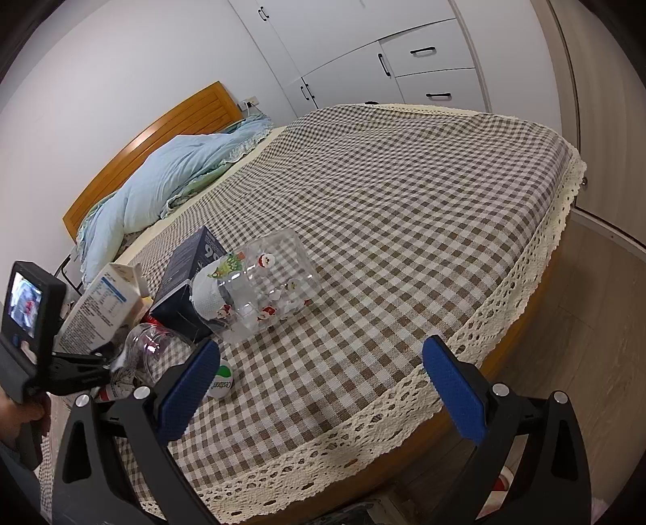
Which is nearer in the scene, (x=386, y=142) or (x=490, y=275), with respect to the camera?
(x=490, y=275)

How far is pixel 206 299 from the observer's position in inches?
6.54

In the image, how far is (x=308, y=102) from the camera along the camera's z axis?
5.329 ft

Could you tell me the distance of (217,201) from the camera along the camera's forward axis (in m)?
0.62

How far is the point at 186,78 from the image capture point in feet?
4.44

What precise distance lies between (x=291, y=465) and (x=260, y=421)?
0.126 ft

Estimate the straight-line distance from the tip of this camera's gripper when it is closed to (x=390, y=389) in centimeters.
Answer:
5.1

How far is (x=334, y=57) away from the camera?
1041mm

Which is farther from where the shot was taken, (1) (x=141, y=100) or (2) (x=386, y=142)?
(1) (x=141, y=100)

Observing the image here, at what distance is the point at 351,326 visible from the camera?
170 millimetres

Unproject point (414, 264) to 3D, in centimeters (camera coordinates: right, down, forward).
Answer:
(7.1, -0.2, 18.2)

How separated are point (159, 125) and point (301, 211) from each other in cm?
192.7

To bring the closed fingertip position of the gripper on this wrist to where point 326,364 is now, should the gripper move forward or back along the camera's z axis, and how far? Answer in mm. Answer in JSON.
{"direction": "forward", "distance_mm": 26}

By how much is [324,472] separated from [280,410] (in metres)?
0.05

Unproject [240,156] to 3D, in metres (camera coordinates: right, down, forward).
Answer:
(-0.368, -0.506, 1.007)

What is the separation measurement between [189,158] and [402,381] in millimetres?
1195

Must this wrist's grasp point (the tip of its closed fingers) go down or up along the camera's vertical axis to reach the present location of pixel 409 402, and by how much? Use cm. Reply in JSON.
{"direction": "down", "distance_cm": 4.1}

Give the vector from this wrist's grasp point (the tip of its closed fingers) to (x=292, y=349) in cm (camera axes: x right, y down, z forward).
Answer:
(-2.3, 2.4, 4.8)

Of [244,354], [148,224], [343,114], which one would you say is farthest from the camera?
[148,224]

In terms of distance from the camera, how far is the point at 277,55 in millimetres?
1401

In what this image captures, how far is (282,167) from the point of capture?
1.823 ft

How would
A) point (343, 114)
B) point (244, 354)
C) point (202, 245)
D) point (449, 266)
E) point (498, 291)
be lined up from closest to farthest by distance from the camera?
1. point (498, 291)
2. point (449, 266)
3. point (244, 354)
4. point (202, 245)
5. point (343, 114)

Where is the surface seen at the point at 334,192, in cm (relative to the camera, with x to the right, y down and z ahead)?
(1.8, -10.4, 33.3)

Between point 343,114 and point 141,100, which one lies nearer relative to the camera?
point 343,114

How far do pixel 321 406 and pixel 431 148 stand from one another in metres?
0.35

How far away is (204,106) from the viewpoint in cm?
149.7

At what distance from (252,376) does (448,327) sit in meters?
0.14
